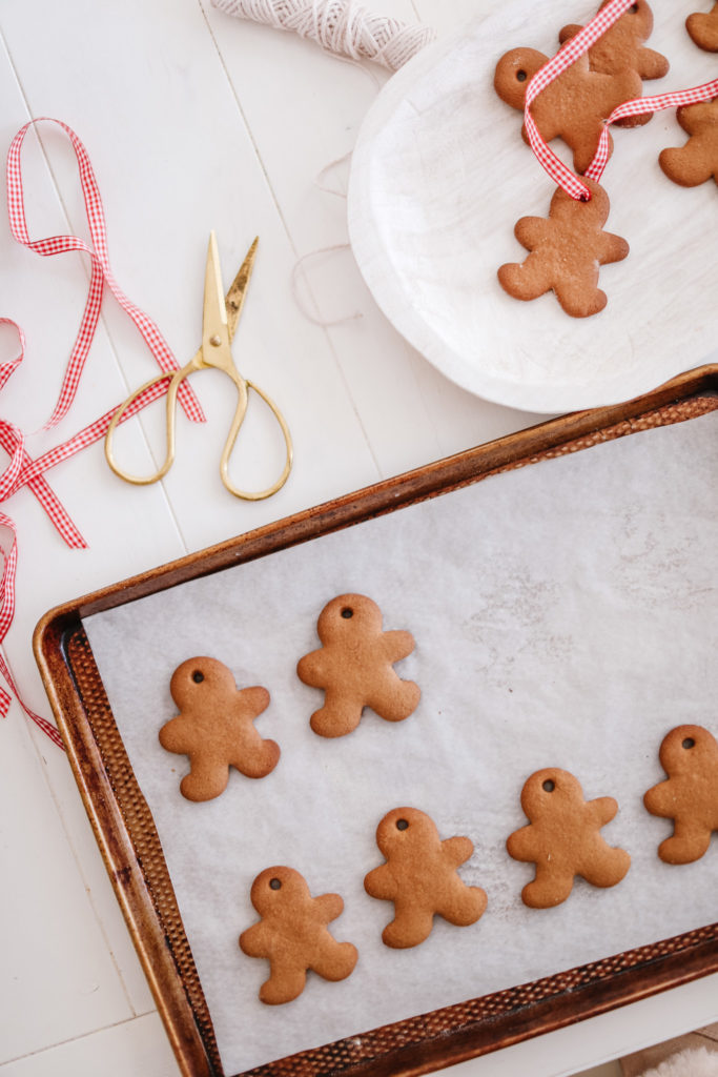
Prompt: Estimate the distance that separates the brown cookie dough shape at pixel (216, 728) and the cookie head at pixel (348, 618). (in centimeters)
Response: 7.6

Prompt: Could you estimate how far the brown cookie dough shape at pixel (216, 728) is from the camera? (in centimeters)
Response: 57.2

Prompt: How much distance separates the camera from the cookie head at pixel (348, 618)? (in centimeters)
Response: 57.4

